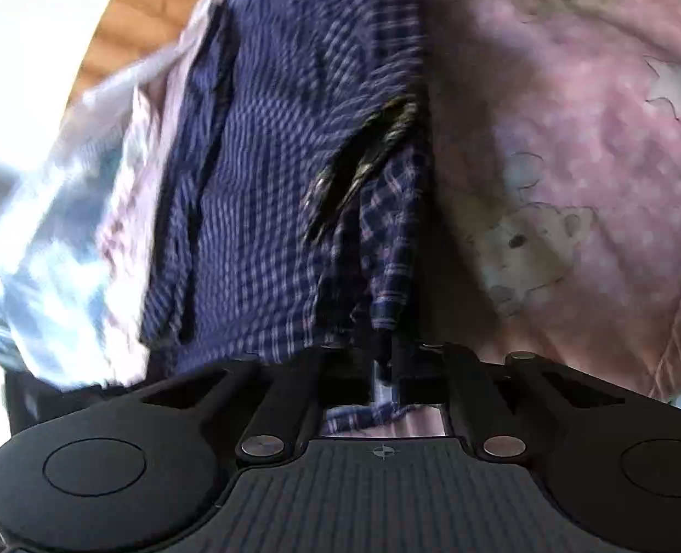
Where along the depth axis is the pink bedspread at 626,136, counting from the camera (centimeters)? No need to be exact. Reply in plain English. Answer: The pink bedspread at 626,136 appears at a camera distance of 14cm.
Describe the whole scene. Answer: A dark blue checked garment lies on pink fabric with a pale cartoon animal and a star on it. Clear, shiny plastic is at the left, near a brown wooden-looking surface and a bright area. A black gripper fills the bottom of the view.
Tell me how far it is between point 409,374 and point 480,297. [centimeters] No need to be exact. Reply in plain English. Answer: Point 409,374 and point 480,297 are 10cm apart.
Between point 514,443 and the pink bedspread at 626,136, how far is it (centimeters)? No need to be exact. Reply in plain English. Answer: Going straight from the pink bedspread at 626,136 to point 514,443 covers 15cm.
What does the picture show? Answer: A black gripper is over a dark blue checked garment lying on pink fabric printed with a cartoon animal and stars.
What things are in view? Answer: A dark blue checked garment, pink printed fabric, clear plastic, a brown wooden-looking surface and a black gripper.
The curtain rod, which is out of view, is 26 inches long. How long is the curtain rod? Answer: The curtain rod is 26 inches long.
I need to know which is nearer the camera, point 480,297 or point 619,300. Reply in plain English. Answer: Between point 619,300 and point 480,297, the nearer to the camera turns out to be point 619,300.
